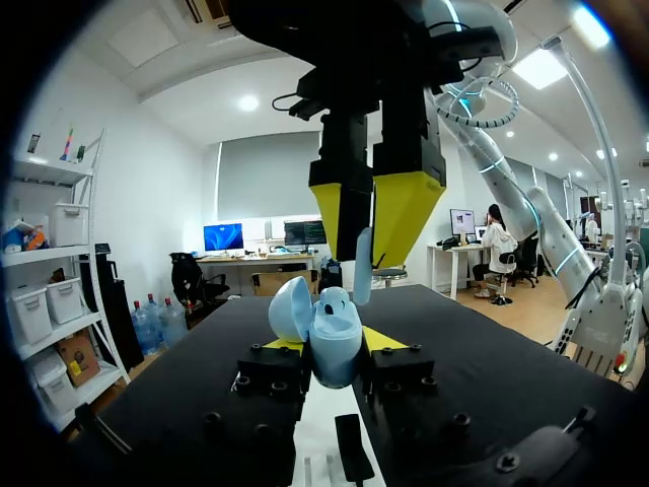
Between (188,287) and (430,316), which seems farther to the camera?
(188,287)

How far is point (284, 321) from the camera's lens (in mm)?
90

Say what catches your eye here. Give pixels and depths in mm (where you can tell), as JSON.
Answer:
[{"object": "open case", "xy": [331, 335]}, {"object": "earbud", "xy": [362, 265], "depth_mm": 85}]

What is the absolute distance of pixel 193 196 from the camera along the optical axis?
2.438 metres

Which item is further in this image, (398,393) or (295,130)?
(295,130)

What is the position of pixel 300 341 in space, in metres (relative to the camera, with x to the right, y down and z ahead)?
(-0.016, 0.043, 0.092)

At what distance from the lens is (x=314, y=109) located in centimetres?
11.3

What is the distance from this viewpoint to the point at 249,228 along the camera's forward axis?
2.707 metres

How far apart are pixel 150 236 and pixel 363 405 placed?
8.201 feet

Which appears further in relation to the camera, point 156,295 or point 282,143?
point 282,143

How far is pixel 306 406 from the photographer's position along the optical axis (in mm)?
195

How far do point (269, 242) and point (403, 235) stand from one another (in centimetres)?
279.1

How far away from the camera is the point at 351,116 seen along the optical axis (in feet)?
0.313

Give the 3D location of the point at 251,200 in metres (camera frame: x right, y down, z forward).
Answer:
(-1.122, -0.641, 2.701)

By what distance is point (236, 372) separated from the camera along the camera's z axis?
26.0 cm

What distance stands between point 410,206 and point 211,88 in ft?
8.017

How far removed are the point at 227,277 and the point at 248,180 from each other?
1357 millimetres

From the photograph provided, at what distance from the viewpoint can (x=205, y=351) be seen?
0.308 metres
